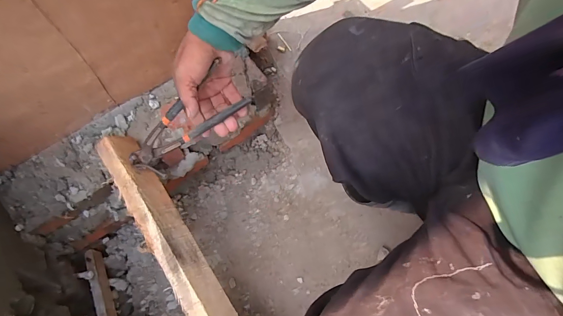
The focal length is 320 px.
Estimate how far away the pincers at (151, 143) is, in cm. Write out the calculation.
Edge pixels: (131, 161), (251, 96)
True size ~ 21.1 cm
Size in the image = sqrt((251 - 131)**2 + (161 - 96)**2) = 136 px
Depth = focal length * true size / size in the image = 320 * 21.1 / 136 = 49.6 cm
